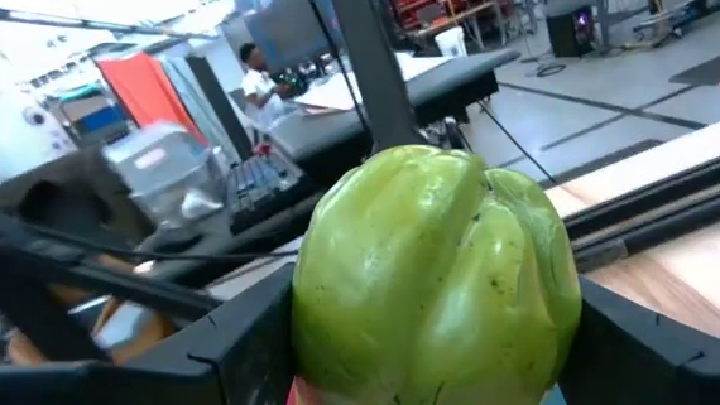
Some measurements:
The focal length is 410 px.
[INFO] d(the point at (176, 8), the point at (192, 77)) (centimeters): 67
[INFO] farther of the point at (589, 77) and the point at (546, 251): point at (589, 77)
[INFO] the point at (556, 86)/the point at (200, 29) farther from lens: point at (200, 29)
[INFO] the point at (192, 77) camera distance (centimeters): 453
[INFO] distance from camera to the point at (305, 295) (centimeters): 9
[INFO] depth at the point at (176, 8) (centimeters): 420
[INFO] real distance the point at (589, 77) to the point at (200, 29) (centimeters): 385
